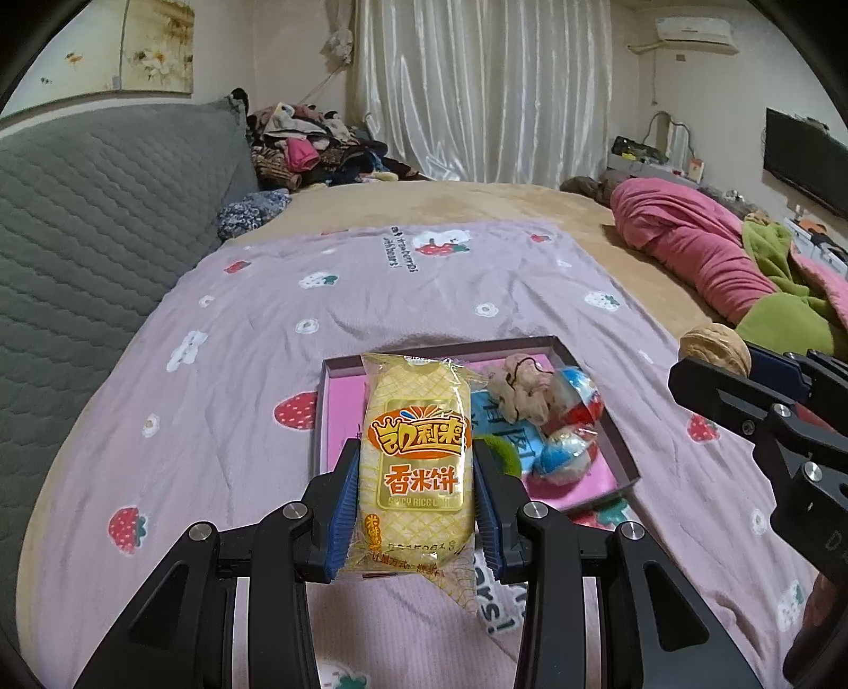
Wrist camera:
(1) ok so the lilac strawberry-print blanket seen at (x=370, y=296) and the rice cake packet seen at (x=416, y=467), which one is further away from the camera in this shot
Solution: The lilac strawberry-print blanket.
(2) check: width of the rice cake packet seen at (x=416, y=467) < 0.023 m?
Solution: No.
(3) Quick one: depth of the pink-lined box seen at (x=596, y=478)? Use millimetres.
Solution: 285 mm.
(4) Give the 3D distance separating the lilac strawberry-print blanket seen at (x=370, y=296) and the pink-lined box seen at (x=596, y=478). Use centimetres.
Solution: 41.8 cm.
